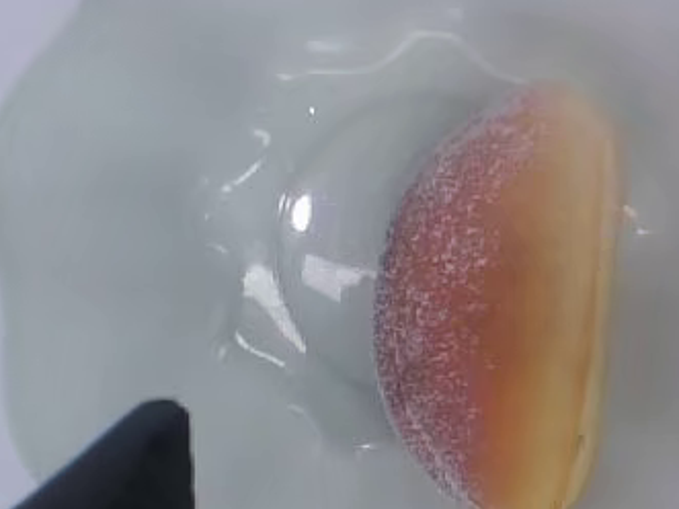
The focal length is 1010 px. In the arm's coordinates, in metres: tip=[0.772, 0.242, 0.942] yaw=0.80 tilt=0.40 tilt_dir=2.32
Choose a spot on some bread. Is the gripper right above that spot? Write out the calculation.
Bread: at (497, 267)
Going straight down, the gripper lands at: (439, 353)
Gap right in the picture ≈ 0.014 m
Gap up in the picture ≈ 0.020 m
Picture right, in the arm's axes = (cos(yaw), sin(yaw)) = (cos(0.80), sin(0.80)) = (0.697, 0.717)
Picture up, in the arm's axes = (-sin(yaw), cos(yaw)) = (-0.717, 0.697)
Move = gap right × picture right + gap up × picture up = 0.014 × (0.697, 0.717) + 0.020 × (-0.717, 0.697) = (-0.005, 0.024) m
New position = tip + move = (0.772, 0.242) + (-0.005, 0.024) = (0.767, 0.266) m
Distance to move = √((-0.005)² + 0.024²) = 0.025 m
Lined up (within 0.02 m)? 0.025 ≥ 0.02, so no
